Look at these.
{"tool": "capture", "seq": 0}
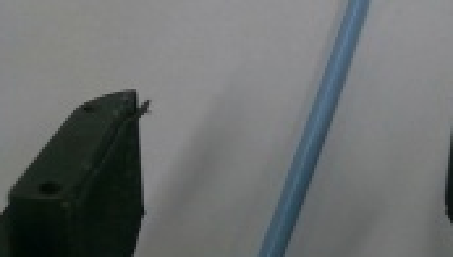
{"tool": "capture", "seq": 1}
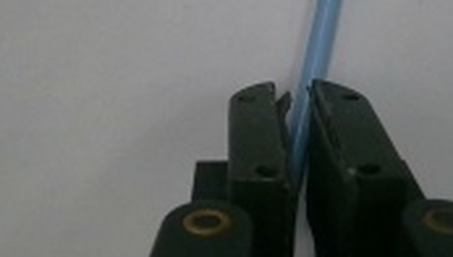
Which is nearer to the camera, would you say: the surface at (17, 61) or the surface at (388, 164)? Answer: the surface at (388, 164)
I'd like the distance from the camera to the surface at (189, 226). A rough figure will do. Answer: 3 inches
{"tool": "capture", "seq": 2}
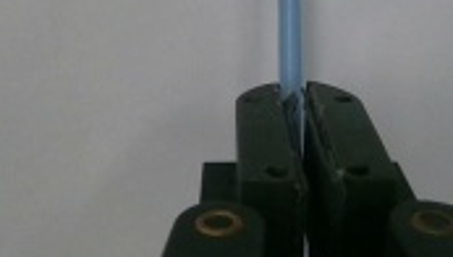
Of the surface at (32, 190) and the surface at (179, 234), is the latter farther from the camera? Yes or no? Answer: no
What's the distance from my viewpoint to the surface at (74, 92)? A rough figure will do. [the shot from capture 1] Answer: 5 inches
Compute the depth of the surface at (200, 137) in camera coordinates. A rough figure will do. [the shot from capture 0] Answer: 5 inches
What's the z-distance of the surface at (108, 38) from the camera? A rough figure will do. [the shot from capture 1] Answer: 5 inches
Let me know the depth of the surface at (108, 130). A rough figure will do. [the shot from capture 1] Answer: 4 inches
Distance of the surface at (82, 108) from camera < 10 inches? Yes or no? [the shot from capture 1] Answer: yes
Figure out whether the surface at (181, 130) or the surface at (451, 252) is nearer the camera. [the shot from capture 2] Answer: the surface at (451, 252)
